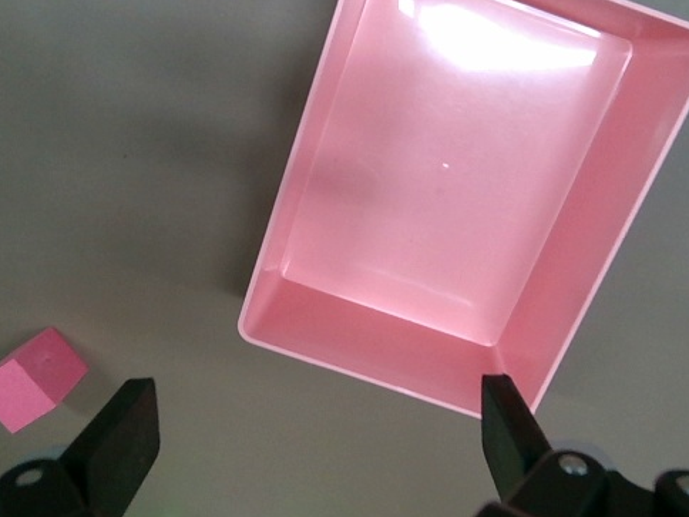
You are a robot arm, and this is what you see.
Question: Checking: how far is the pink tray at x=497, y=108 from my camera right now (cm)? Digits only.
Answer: 46.0

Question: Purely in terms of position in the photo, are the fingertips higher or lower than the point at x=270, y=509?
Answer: higher

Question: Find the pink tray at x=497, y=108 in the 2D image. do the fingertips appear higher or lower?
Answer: lower

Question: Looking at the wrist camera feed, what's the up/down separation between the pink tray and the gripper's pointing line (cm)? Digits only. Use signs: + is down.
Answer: -8.7

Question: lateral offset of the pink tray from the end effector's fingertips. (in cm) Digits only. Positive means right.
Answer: 13.2

